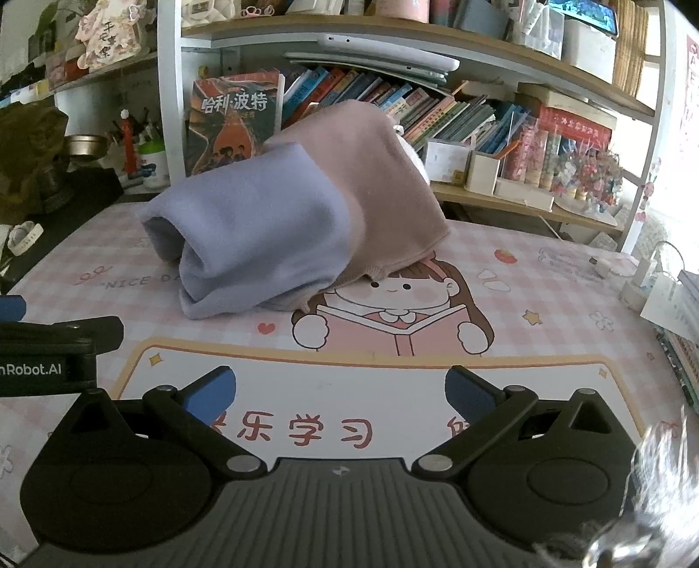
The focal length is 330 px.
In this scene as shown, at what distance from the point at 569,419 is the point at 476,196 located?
1.784 ft

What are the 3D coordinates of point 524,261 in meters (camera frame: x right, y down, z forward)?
(0.275, -0.046, 0.436)

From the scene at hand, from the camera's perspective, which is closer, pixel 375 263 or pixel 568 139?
pixel 375 263

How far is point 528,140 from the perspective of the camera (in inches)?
19.52

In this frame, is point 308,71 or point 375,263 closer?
point 375,263

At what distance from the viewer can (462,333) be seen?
1.019ft

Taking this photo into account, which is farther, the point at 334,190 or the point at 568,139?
the point at 568,139

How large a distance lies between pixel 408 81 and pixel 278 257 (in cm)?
41.0

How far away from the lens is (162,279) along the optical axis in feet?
1.17

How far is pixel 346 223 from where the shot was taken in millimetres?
332

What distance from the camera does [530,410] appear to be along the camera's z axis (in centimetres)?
7.2

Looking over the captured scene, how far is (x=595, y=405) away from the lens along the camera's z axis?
65 millimetres

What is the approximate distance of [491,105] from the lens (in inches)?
20.00

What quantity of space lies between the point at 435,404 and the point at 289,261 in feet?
0.61

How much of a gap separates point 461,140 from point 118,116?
2.805ft

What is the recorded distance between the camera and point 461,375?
11.5 centimetres

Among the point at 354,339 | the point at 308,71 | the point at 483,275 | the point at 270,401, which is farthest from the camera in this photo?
the point at 308,71

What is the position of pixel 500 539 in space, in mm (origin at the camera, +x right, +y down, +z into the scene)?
(24, 37, 34)

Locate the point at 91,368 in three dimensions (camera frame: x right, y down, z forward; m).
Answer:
(-0.086, 0.026, 0.086)

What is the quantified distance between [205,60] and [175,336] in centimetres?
60.9

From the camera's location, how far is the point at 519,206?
20.51 inches

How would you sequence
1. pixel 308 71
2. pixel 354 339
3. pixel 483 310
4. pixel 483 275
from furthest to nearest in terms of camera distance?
pixel 308 71 > pixel 483 275 > pixel 483 310 > pixel 354 339

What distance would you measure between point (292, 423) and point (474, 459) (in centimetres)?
19.0
